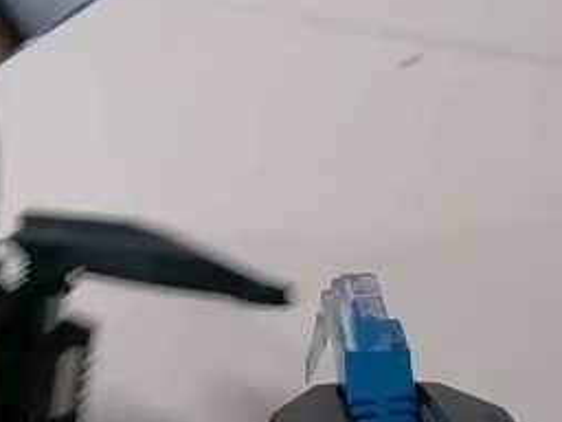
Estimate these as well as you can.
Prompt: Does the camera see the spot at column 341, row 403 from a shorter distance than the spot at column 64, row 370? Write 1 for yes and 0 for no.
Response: 1

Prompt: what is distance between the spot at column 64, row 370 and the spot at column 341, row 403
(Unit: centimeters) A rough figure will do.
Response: 17

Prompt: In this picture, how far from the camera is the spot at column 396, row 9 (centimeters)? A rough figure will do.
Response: 50

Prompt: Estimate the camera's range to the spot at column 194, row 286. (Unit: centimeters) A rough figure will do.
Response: 23

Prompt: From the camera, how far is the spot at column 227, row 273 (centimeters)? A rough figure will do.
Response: 23

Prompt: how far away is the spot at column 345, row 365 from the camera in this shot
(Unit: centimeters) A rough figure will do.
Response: 9

